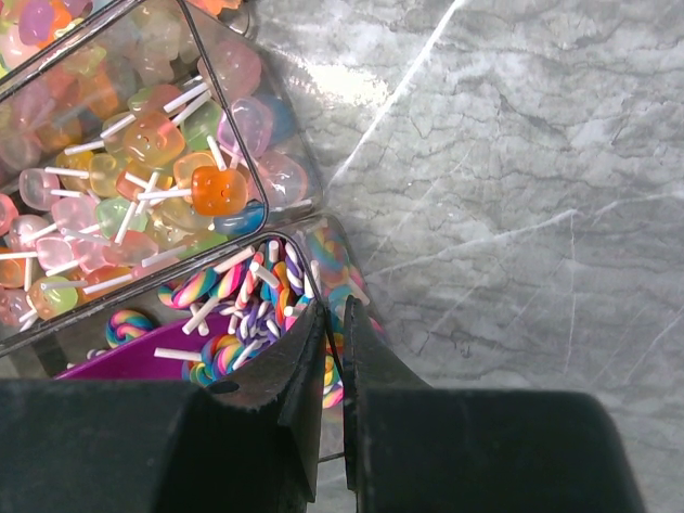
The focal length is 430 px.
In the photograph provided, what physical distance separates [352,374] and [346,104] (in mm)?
127

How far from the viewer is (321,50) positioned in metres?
0.174

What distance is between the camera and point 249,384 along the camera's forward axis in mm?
76

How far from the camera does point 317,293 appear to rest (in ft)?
0.505

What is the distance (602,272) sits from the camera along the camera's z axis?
0.165 m

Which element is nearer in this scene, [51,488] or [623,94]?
[51,488]

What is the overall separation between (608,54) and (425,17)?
68 mm

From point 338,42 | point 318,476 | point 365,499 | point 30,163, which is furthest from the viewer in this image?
point 30,163

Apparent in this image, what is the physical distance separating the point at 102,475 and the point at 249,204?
149mm

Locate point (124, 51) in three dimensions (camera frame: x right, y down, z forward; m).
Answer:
(-0.086, -0.081, 0.169)

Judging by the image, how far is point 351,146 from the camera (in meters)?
0.179

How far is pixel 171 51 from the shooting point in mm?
169

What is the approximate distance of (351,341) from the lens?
0.102 m

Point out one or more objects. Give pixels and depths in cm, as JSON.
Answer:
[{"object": "scoop", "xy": [127, 361], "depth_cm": 18.9}]

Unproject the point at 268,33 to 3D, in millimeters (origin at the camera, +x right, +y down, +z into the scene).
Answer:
(-31, -93, 178)

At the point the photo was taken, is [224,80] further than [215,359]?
No

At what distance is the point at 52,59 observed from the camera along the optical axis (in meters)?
0.169

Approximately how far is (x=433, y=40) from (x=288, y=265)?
10.3 cm
